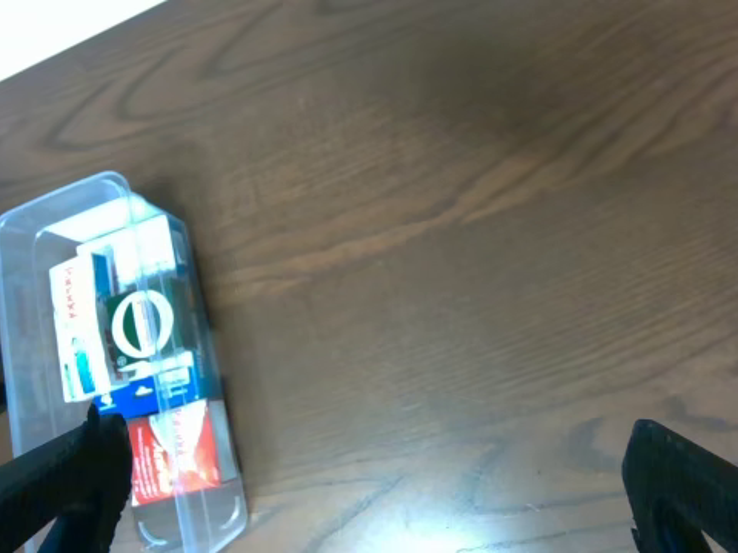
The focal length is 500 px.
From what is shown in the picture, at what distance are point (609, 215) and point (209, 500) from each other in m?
0.39

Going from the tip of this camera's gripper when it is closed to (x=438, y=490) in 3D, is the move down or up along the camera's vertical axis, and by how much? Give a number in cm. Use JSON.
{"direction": "down", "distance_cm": 13.5}

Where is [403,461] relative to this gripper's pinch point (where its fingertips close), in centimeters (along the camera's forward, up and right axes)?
(30.8, -11.5, 2.7)

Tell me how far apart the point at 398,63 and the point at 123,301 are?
0.32 meters

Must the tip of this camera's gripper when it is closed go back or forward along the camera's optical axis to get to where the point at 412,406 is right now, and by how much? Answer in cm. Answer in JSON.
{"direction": "forward", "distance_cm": 31.4}

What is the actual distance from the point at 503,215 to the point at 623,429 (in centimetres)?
18.9

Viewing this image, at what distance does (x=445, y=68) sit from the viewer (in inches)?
17.66

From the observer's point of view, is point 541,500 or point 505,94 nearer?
point 541,500

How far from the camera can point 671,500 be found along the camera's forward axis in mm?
79

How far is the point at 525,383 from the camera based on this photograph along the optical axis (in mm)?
391

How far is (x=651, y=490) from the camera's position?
84 millimetres

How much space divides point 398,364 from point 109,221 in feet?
0.94

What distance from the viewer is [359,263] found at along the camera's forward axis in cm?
43.9

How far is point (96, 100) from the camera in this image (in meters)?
0.54

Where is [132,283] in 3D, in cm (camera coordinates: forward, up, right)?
(43.4, -0.6, -20.4)

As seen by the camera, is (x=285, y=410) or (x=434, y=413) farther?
(x=285, y=410)

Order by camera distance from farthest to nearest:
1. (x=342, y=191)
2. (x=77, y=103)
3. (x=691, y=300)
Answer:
(x=77, y=103)
(x=342, y=191)
(x=691, y=300)

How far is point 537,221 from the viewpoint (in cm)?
40.8

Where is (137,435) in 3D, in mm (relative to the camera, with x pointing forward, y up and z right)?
(416, -132, -192)

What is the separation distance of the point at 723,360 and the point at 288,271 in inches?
13.90

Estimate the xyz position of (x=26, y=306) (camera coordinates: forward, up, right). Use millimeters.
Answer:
(417, -25, -285)

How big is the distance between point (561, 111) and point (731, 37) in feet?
0.47

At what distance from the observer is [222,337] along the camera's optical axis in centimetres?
45.8

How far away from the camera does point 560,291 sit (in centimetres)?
39.5

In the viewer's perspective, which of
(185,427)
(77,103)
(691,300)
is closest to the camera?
(691,300)

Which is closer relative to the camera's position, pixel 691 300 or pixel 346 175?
pixel 691 300

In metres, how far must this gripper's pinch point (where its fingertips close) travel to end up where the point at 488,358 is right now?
0.32
